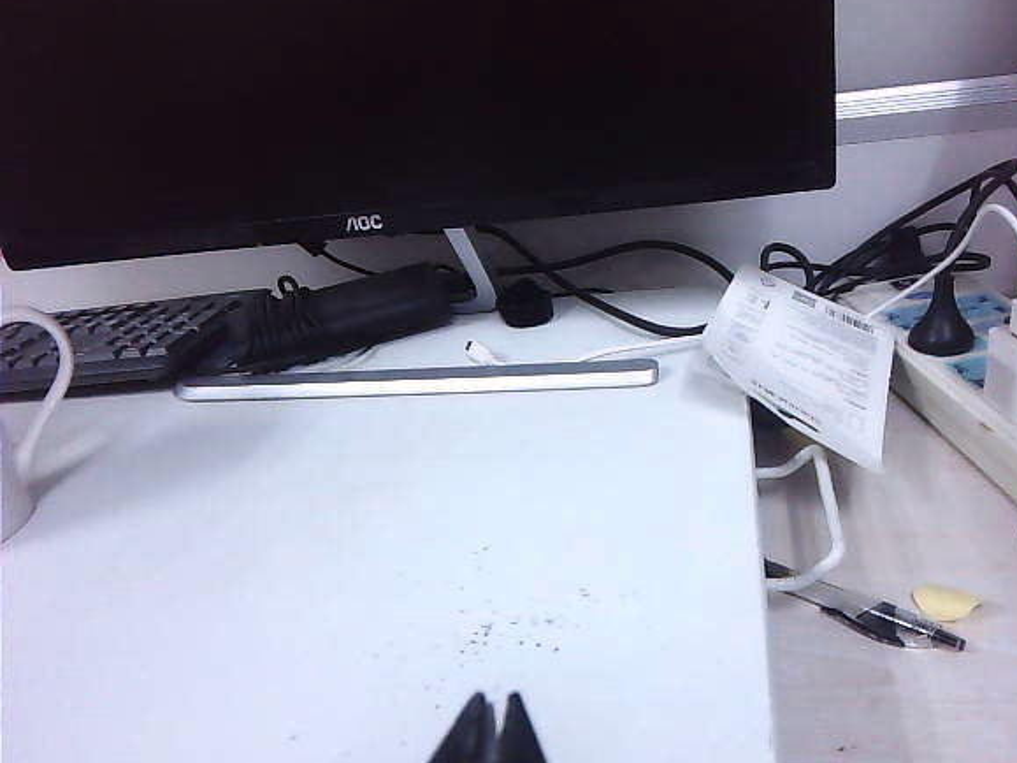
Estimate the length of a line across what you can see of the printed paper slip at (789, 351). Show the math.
Actual span: about 10.3 cm
Edge pixels: (716, 312), (886, 403)
Span in pixels = sqrt((886 - 716)^2 + (403 - 312)^2) = 193 px
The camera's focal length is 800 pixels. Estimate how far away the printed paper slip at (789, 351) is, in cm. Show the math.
Distance = focal length * actual span / span in pixels = 800 * 10.3 / 193 = 42.7 cm
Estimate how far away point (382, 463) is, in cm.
39.6
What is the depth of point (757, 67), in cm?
40.5
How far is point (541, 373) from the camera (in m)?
0.451
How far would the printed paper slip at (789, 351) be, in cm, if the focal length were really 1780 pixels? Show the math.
Distance = focal length * actual span / span in pixels = 1780 * 10.3 / 193 = 95.0 cm
